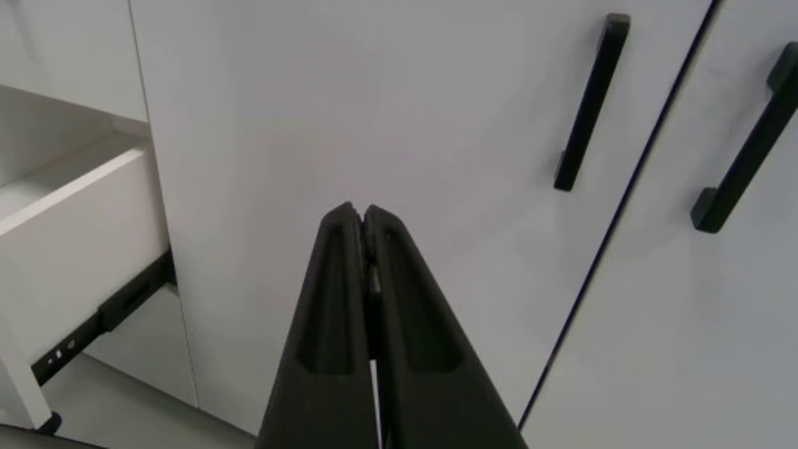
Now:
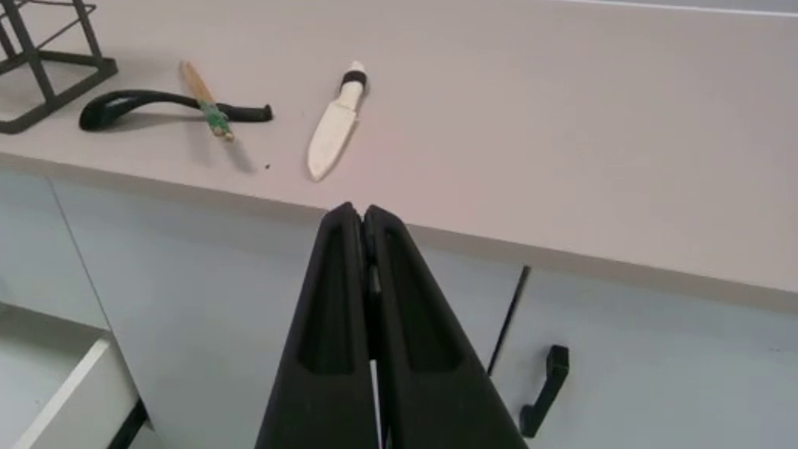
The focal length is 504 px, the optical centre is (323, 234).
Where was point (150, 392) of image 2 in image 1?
[181, 235]
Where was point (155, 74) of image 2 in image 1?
out of view
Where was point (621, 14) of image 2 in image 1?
out of view
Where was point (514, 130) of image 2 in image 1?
out of view
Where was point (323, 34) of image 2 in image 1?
out of view
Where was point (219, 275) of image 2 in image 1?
out of view
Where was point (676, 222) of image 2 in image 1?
out of view
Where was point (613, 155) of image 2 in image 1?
out of view
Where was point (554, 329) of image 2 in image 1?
[784, 45]
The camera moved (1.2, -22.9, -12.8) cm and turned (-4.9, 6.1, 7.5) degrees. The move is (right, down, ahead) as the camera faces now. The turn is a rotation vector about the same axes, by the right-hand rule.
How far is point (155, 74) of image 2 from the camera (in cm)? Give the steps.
Same point in image 1: out of view, so can't triangulate
Depth ≈ 54.0 cm
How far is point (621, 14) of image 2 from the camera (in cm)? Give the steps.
Same point in image 1: out of view, so can't triangulate
Depth ≈ 74.0 cm
